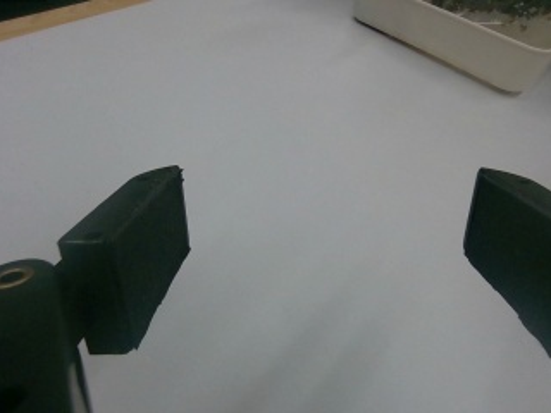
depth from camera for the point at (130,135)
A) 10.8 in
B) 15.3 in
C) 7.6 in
A
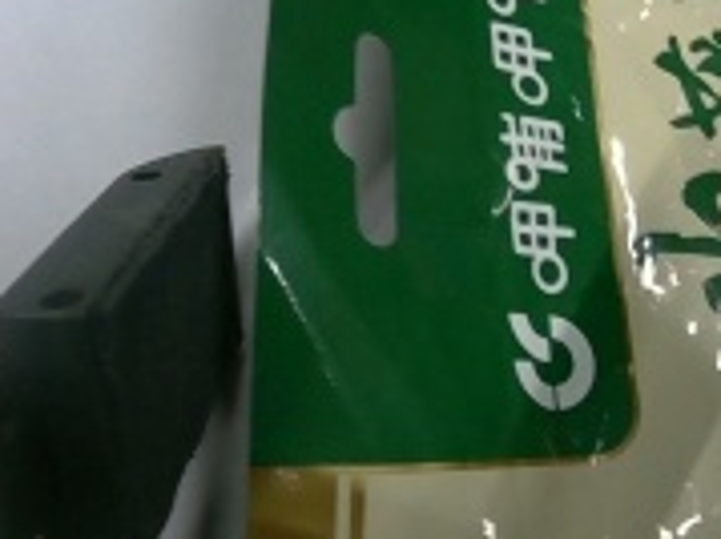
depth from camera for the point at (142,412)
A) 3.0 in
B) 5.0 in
A
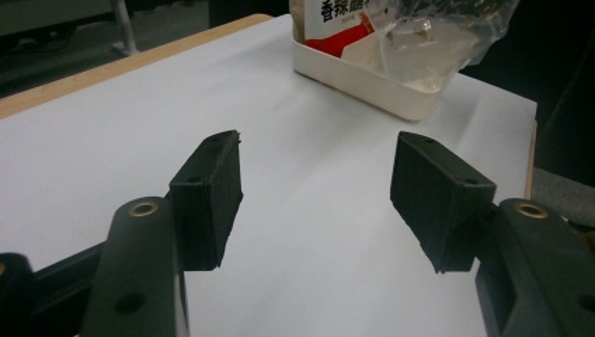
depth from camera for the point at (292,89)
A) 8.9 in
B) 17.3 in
B
